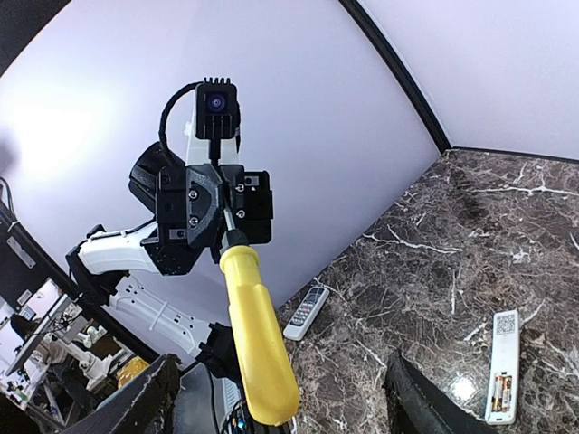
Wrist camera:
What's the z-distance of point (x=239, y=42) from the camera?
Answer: 63.6 cm.
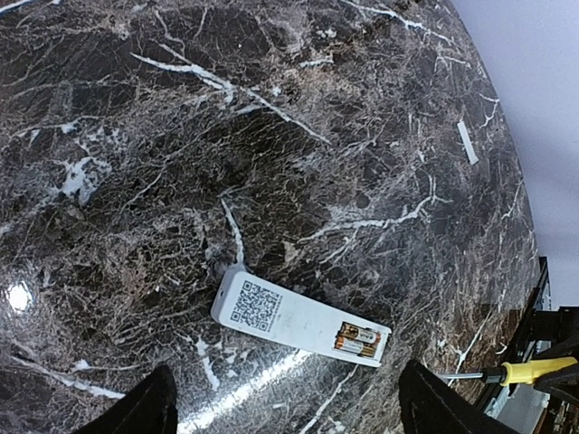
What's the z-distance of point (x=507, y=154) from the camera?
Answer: 47.6 cm.
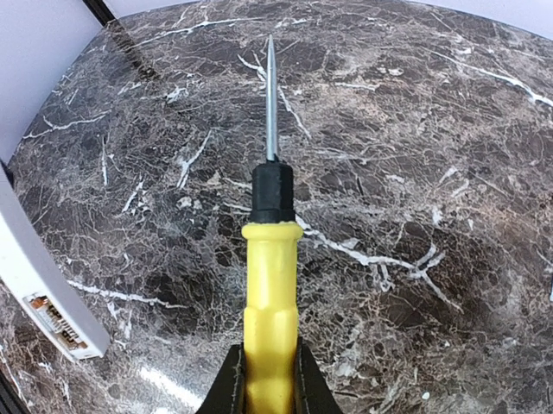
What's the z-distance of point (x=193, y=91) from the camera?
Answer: 33.7 cm.
